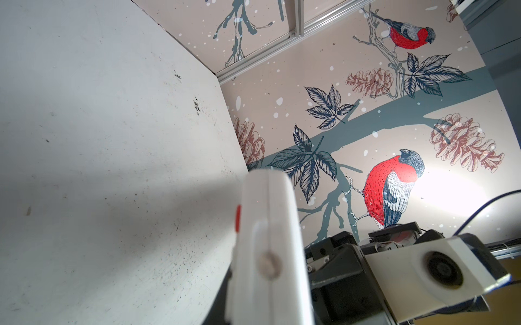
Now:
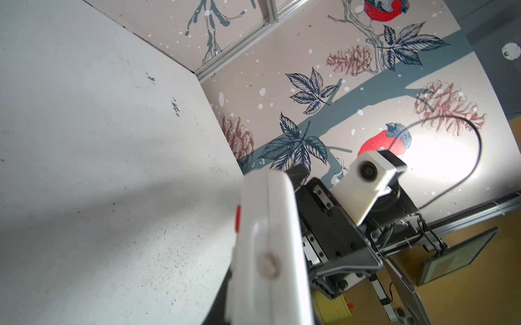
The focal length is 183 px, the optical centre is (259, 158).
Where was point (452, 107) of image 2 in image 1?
[469, 142]
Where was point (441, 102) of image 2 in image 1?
[458, 135]
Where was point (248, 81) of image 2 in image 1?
[267, 89]
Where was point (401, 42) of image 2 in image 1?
[423, 71]
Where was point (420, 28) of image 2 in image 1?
[444, 60]
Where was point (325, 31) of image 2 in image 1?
[348, 50]
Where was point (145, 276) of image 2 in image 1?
[156, 269]
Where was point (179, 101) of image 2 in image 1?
[200, 101]
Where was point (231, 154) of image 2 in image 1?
[242, 158]
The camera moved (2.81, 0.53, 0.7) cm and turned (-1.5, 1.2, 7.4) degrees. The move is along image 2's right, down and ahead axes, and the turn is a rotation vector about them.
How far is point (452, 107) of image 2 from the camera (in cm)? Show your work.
In image 1: (469, 142)
Lens distortion: small
Without the rotation = (469, 142) rotated by (1.5, -1.2, -7.4) degrees = (457, 111)
Disparity in x = 457 − 452 = 5 px, too small to triangulate
Depth by eye ≈ 65.8 cm
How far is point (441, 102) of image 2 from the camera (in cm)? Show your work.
In image 1: (458, 135)
Lens distortion: small
Without the rotation = (458, 135) rotated by (1.5, -1.2, -7.4) degrees = (446, 106)
Disparity in x = 446 − 441 = 5 px, too small to triangulate
Depth by eye ≈ 66.4 cm
